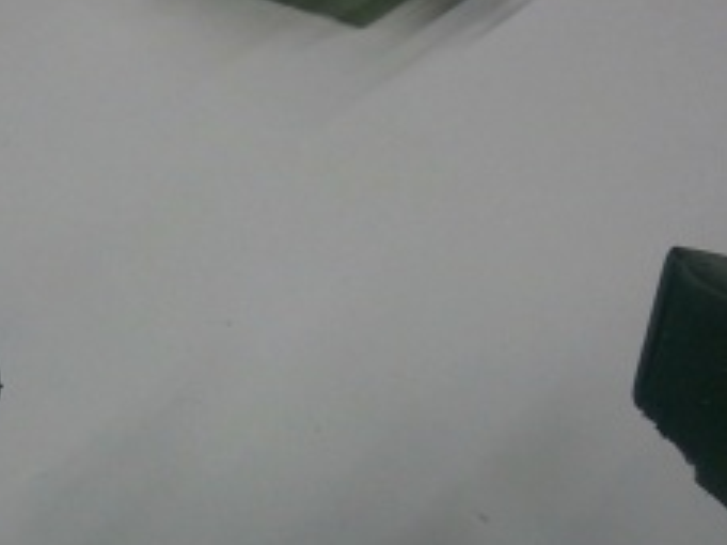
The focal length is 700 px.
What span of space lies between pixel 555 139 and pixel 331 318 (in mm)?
93

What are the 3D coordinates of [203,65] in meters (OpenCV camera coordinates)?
(-0.064, -0.082, 0.275)

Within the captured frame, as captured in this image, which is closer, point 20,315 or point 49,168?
point 20,315

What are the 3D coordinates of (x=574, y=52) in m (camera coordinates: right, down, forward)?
(0.071, -0.075, 0.253)

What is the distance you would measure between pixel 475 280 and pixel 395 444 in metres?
0.05

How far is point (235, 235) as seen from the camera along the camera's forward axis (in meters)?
0.20

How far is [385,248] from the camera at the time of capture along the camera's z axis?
0.627ft

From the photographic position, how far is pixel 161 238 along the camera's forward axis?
0.20m

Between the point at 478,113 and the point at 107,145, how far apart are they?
12.8cm

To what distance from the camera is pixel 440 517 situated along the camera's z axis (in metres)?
0.14

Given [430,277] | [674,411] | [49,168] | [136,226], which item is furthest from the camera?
[49,168]

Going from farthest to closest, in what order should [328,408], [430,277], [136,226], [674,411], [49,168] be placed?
[49,168] → [136,226] → [430,277] → [328,408] → [674,411]

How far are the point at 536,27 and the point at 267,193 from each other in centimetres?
12.5

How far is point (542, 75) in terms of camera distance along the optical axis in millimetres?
245

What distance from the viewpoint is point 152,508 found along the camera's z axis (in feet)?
0.46

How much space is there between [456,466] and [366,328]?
42 mm

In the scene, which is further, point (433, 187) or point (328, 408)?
point (433, 187)

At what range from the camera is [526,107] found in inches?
9.13

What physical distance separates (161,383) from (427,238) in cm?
8.0

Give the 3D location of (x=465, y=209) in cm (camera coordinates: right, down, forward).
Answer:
(2.7, -1.7, 20.0)

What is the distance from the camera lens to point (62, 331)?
17.8cm

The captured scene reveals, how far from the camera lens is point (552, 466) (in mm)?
143
